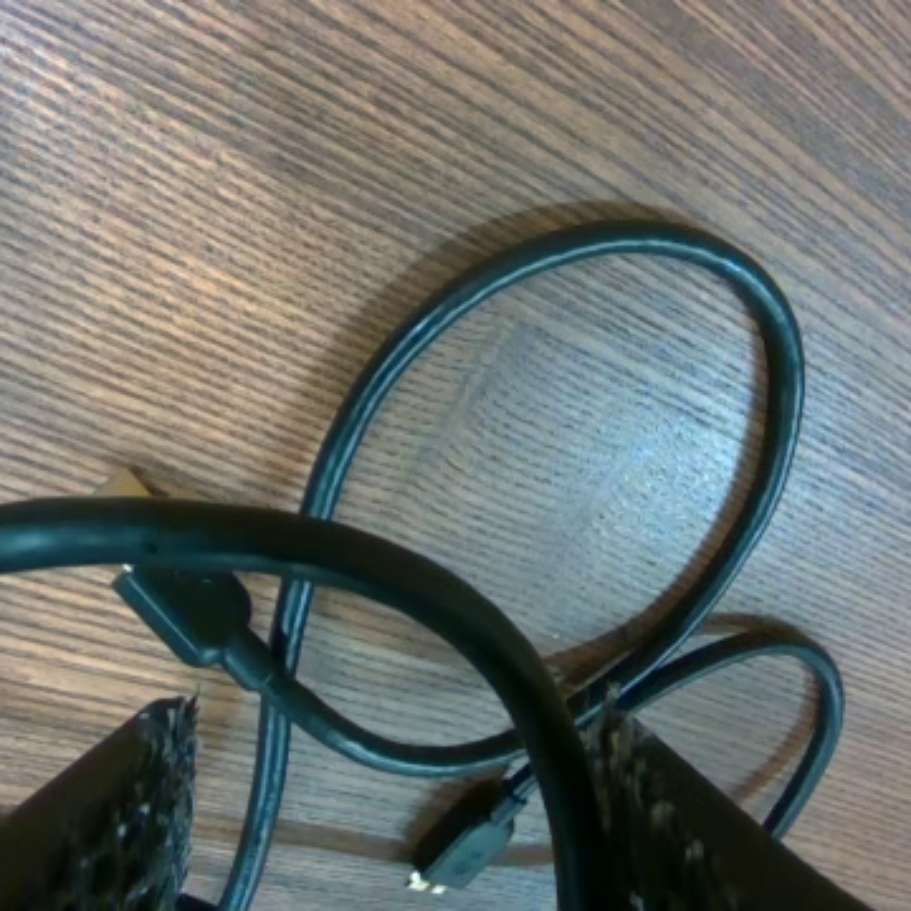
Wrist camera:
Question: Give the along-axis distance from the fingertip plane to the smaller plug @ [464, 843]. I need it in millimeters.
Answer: About 58 millimeters, forward only.

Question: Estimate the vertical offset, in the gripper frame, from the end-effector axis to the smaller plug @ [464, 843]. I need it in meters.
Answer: Shift 0.088 meters down.

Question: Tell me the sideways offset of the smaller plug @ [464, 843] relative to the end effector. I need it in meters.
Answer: Roughly 0.015 meters right.

